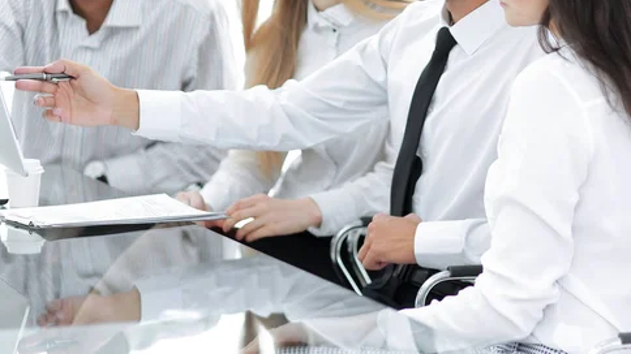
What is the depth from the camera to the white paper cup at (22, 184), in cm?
353.6
